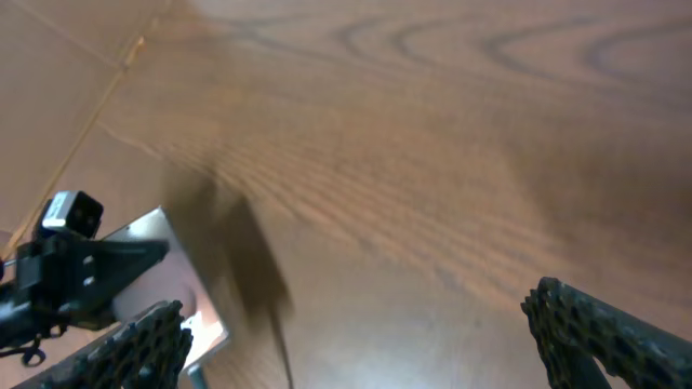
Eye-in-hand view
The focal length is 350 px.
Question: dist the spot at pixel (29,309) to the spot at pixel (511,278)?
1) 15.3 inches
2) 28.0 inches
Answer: 1) 15.3 inches

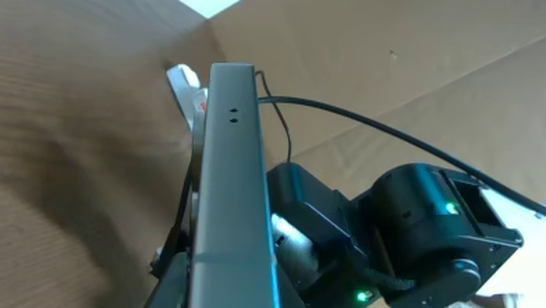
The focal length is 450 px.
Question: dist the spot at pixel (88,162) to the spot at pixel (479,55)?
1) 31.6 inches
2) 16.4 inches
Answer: 1) 31.6 inches

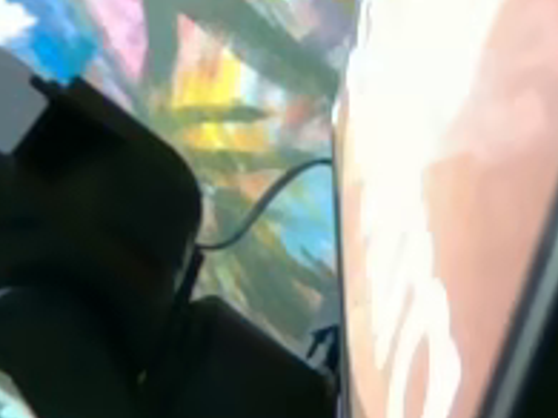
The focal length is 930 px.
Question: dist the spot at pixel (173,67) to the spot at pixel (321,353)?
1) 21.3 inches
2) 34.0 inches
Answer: 2) 34.0 inches

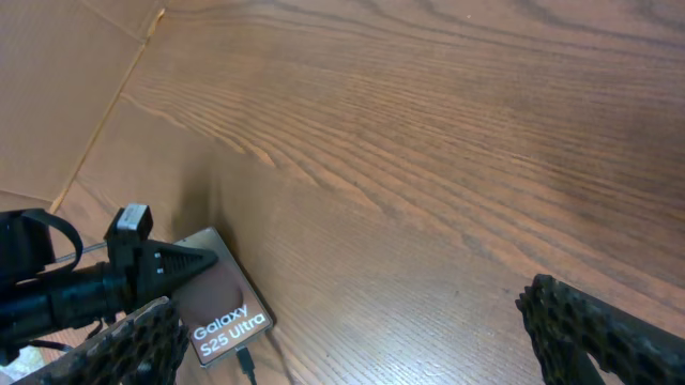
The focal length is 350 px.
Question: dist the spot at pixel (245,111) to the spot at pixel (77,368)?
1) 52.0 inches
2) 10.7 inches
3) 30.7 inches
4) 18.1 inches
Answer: 4) 18.1 inches

